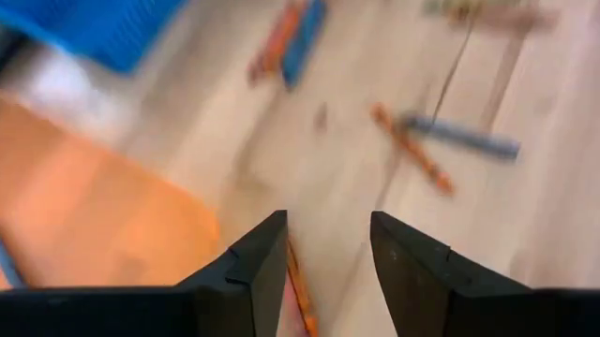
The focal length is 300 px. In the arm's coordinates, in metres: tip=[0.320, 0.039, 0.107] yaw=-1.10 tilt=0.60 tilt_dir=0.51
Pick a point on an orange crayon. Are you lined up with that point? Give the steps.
Orange crayon: pixel (298, 285)
Where the gripper would land if lowered straight down: (322, 236)
Gap right in the image ≈ -0.017 m
Gap up in the image ≈ -0.034 m
Image right, in the arm's axes = (cos(yaw), sin(yaw)) = (cos(-1.10), sin(-1.10)) = (0.454, -0.891)
Image up, in the arm's axes = (-sin(yaw), cos(yaw)) = (0.891, 0.454)
Move = gap right × image right + gap up × image up = -0.017 × (0.454, -0.891) + (-0.034) × (0.891, 0.454) = (-0.038, 0.000) m
Goal = tip + move = (0.320, 0.039) + (-0.038, 0.000) = (0.282, 0.039) m
Distance to move = √((-0.038)² + 0.000²) = 0.038 m
Lined up (within 0.02 m)? 0.038 ≥ 0.02, so no
